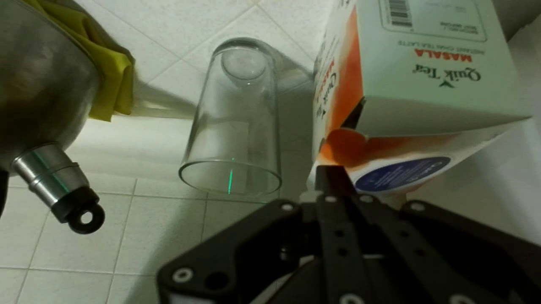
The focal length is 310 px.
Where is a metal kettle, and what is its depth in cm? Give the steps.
Location: (49, 74)
Edge pixels: (52, 22), (52, 212)
Apparent size = 212 - 22 = 190 px
True size: about 15.8 cm
Depth = focal length * true size / apparent size = 310 * 15.8 / 190 = 25.8 cm
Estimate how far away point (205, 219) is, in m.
0.460
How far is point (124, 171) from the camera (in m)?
0.468
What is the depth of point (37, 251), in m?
0.429
